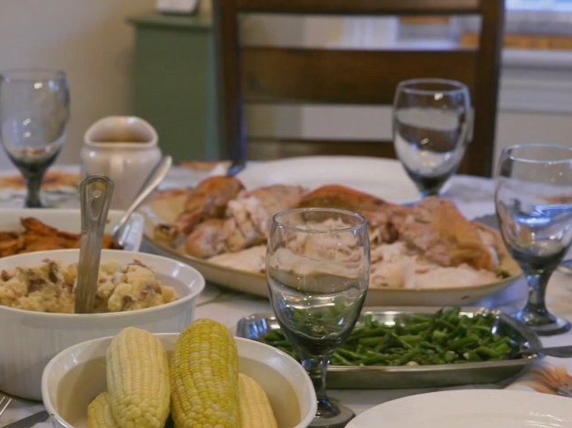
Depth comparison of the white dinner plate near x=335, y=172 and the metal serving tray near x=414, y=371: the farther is the white dinner plate.
